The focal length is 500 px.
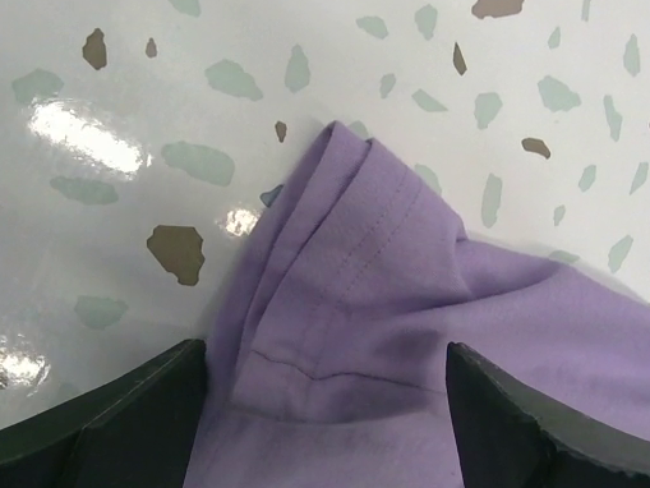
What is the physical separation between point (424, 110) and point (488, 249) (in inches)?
2.15

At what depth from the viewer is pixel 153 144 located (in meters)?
0.147

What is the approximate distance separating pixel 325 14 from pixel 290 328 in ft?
0.326

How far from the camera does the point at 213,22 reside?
0.490 ft

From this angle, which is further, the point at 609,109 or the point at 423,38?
the point at 609,109

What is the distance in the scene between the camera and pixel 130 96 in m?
0.144

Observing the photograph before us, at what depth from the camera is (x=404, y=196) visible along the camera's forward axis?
16.1 cm

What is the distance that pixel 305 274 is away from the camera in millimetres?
157

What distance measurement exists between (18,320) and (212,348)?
53 millimetres

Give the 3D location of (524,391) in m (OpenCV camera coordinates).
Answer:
(0.041, 0.031, 0.099)

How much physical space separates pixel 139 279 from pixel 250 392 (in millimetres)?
49

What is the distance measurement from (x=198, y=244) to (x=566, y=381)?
14.7 cm

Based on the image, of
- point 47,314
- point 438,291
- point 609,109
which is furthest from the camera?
point 609,109

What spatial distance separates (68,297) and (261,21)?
0.321ft

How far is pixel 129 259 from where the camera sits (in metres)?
0.147

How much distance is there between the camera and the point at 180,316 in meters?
0.152

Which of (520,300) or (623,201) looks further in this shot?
(623,201)

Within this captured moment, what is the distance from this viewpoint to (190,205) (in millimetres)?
151

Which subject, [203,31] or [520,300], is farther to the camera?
[520,300]

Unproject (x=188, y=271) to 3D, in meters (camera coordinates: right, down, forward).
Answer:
(-0.041, 0.008, 0.152)

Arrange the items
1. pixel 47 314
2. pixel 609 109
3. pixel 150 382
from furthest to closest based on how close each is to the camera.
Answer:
1. pixel 609 109
2. pixel 47 314
3. pixel 150 382

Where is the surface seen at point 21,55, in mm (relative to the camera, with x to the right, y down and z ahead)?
(-79, -49, 136)

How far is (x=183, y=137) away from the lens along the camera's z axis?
0.149 meters
